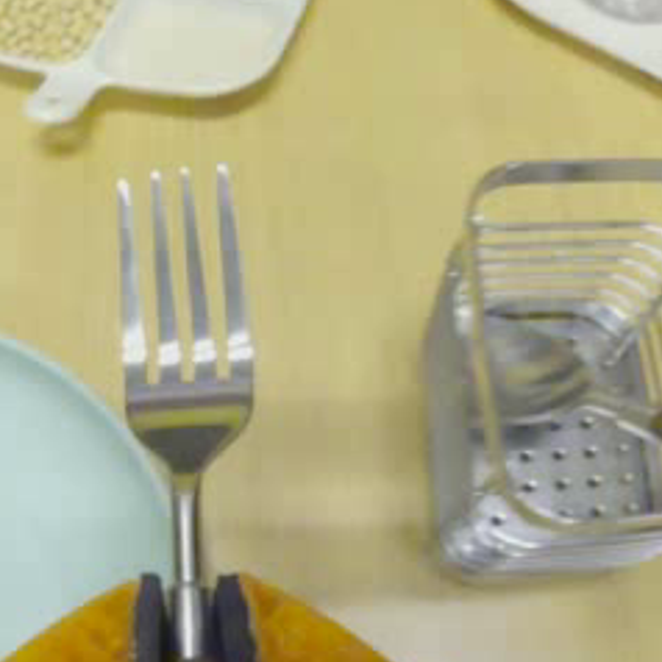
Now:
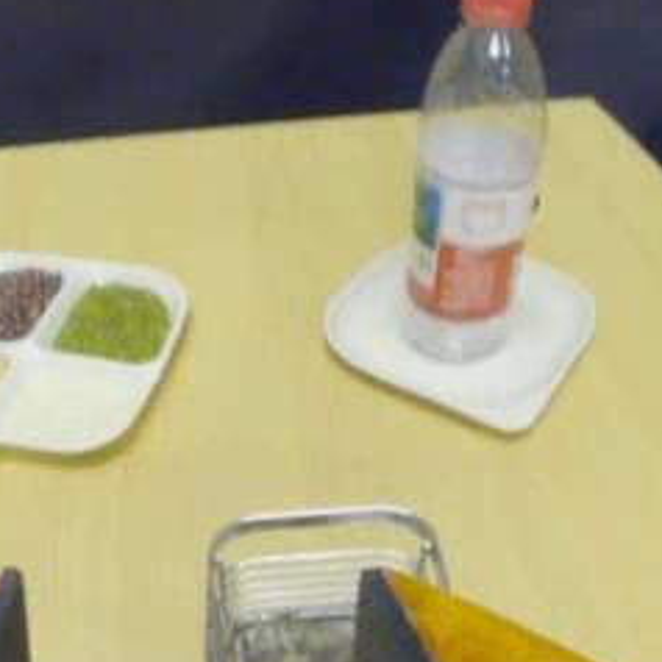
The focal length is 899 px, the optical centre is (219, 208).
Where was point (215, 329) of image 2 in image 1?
out of view
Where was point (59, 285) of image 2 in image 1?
out of view
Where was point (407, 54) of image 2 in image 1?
out of view
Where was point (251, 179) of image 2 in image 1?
out of view
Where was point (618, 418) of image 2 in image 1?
out of view
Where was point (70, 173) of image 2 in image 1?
out of view
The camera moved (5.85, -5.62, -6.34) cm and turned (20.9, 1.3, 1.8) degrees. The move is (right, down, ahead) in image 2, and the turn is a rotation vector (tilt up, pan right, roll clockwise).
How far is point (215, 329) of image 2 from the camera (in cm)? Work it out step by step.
Same point in image 1: out of view, so can't triangulate
Depth by eye ≈ 51.3 cm
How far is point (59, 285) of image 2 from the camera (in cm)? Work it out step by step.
Same point in image 1: out of view, so can't triangulate
Depth by eye ≈ 53.5 cm
